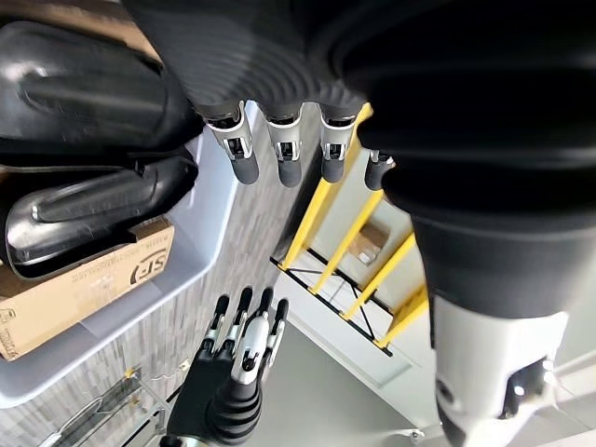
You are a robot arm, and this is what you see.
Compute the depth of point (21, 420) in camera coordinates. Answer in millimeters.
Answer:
1166 mm from the camera.
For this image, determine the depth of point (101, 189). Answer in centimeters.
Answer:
Somewhere near 37.2 cm.
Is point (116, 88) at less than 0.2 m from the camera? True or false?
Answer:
False.
